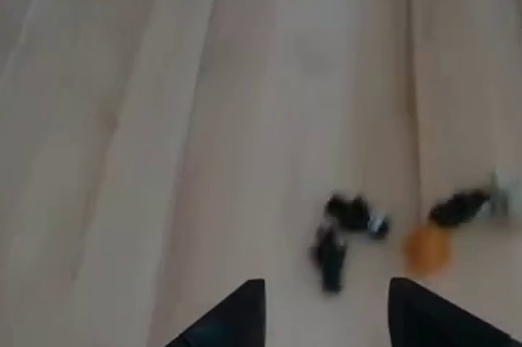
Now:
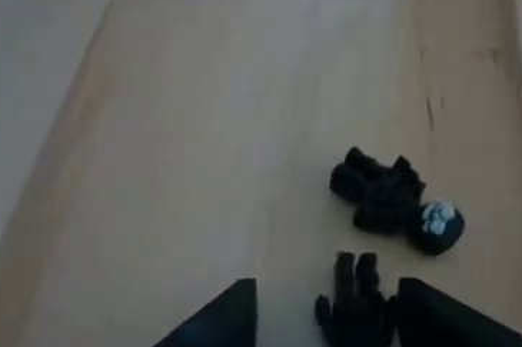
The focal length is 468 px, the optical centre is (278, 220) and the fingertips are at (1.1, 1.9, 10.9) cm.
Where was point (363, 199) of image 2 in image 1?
[342, 216]
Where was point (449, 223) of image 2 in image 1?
[381, 225]
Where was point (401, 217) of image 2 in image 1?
[361, 225]
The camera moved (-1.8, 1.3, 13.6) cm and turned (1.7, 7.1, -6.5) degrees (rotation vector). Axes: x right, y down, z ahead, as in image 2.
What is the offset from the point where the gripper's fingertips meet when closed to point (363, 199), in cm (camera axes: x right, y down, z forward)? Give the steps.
Same point in image 1: (342, 216)
Lens distortion: small
Without the rotation = (342, 216) rotated by (-1.7, -7.1, 6.5) degrees = (283, 234)
Parallax in x = 283 − 363 = -80 px
Pixels from centre = 283 − 278 = 5 px
Depth = (focal length × move right − pixels from centre × move ahead) / parallax = (468 × (-1.8) − 5 × 13.6) / (-80) = (-842.4 − 68) / (-80) = -910.4 / (-80) = 11.4 cm
Right of the camera = (x − centre x) × depth / focal length = (363 − 278) × 11.4 / 468 = 2.1 cm
Down from the camera = (y − centre y) × depth / focal length = (199 − 220) × 11.4 / 468 = -0.5 cm
From the fingertips = (right, down, depth) − fingertips = (2.1, -0.5, 11.4) − (1.1, 1.9, 10.9) = (1.0, -2.4, 0.5) cm
Between the fingers? no
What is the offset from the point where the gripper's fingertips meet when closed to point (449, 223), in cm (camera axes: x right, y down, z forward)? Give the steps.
Same point in image 1: (381, 225)
Lens distortion: small
Without the rotation = (381, 225) rotated by (-1.7, -7.1, 6.5) degrees = (320, 247)
Parallax in x = 320 − 449 = -129 px
Pixels from centre = 320 − 278 = 42 px
Depth = (focal length × move right − pixels from centre × move ahead) / parallax = (468 × (-1.8) − 42 × 13.6) / (-129) = (-842.4 − 571.2) / (-129) = -1413.6 / (-129) = 11.0 cm
Right of the camera = (x − centre x) × depth / focal length = (449 − 278) × 11.0 / 468 = 4.0 cm
Down from the camera = (y − centre y) × depth / focal length = (223 − 220) × 11.0 / 468 = 0.1 cm
From the fingertips = (right, down, depth) − fingertips = (4.0, 0.1, 11.0) − (1.1, 1.9, 10.9) = (2.9, -1.8, 0.1) cm
Between the fingers? maybe
